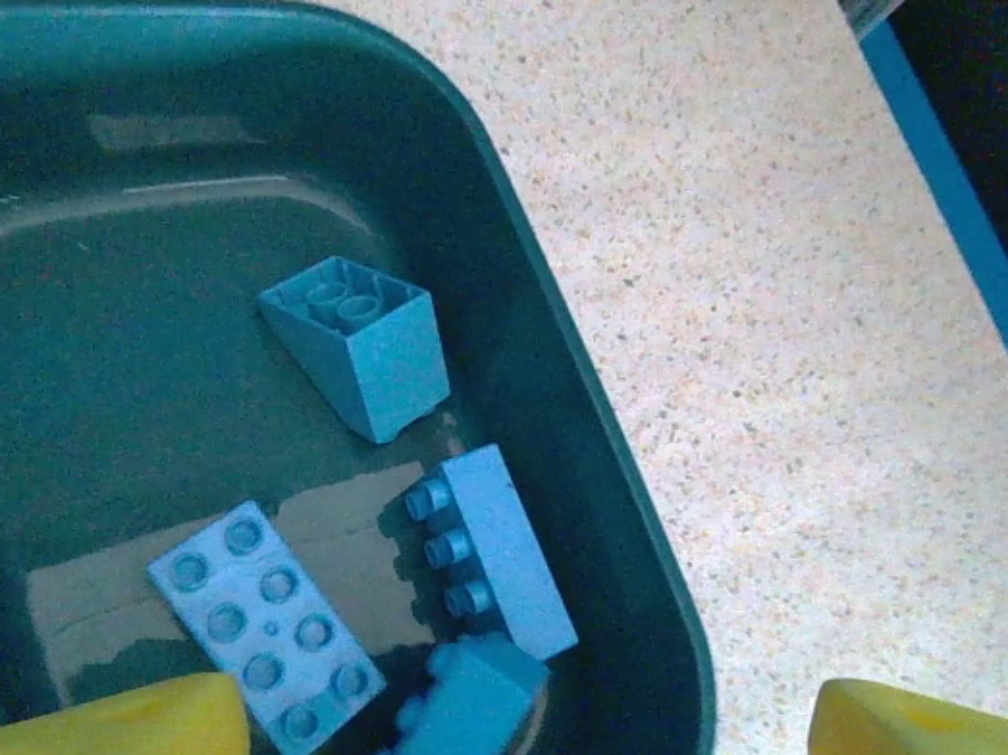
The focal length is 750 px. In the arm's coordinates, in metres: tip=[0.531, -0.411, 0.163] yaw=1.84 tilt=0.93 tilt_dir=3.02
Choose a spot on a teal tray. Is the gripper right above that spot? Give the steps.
Teal tray: at (565, 366)
Going straight down, the gripper lands at: (320, 721)
Gap right in the picture ≈ 0.050 m
Gap up in the picture ≈ 0.094 m
Picture right, in the arm's axes = (cos(yaw), sin(yaw)) = (cos(1.84), sin(1.84)) = (-0.266, 0.964)
Picture up, in the arm's axes = (-sin(yaw), cos(yaw)) = (-0.964, -0.266)
Move = gap right × picture right + gap up × picture up = 0.050 × (-0.266, 0.964) + 0.094 × (-0.964, -0.266) = (-0.104, 0.023) m
New position = tip + move = (0.531, -0.411) + (-0.104, 0.023) = (0.427, -0.388) m
Length of the move = √((-0.104)² + 0.023²) = 0.107 m
Lined up (within 0.02 m)? 0.107 ≥ 0.02, so no
